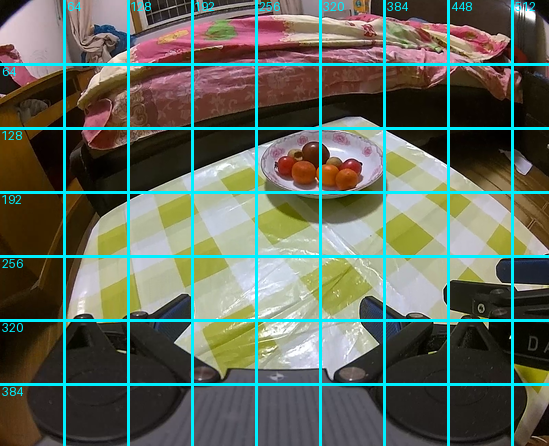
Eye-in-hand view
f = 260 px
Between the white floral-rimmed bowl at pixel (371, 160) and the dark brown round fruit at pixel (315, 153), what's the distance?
~3.4 inches

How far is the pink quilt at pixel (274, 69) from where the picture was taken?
~15.6 inches

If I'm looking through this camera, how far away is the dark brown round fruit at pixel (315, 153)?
~14.0 inches

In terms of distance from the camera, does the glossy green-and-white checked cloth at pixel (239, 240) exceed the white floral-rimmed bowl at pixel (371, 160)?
no

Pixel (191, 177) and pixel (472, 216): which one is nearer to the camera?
pixel (472, 216)

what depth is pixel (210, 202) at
~14.3 inches

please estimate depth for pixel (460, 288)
~4.6 inches

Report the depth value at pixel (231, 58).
~15.1 inches

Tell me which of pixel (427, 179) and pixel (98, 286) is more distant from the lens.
pixel (427, 179)

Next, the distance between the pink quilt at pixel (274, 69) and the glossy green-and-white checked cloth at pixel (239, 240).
~13.0 inches

